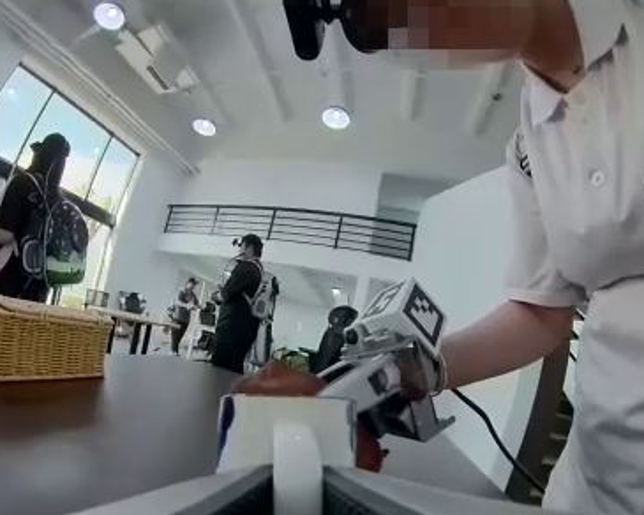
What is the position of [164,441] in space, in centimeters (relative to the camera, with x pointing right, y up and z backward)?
(-15.9, -18.0, -19.6)

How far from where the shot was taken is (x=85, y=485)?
0.09 metres

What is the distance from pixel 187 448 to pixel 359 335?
0.711 feet

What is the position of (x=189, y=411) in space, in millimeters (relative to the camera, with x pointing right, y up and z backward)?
(-187, -211, -301)

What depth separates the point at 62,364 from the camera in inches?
10.12

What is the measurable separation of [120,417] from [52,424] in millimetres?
87

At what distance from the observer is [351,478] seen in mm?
74

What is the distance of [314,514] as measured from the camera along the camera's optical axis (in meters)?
0.07

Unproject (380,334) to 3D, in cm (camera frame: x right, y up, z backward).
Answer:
(5.9, -7.4, -25.6)

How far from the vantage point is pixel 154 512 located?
0.04 meters

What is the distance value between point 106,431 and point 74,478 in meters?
0.10

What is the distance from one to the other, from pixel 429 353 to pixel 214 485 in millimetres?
212

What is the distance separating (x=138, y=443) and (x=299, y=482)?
0.22 m

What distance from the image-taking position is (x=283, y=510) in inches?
2.55

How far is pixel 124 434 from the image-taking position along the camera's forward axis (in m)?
0.18

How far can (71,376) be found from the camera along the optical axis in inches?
10.48

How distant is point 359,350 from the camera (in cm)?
26.3
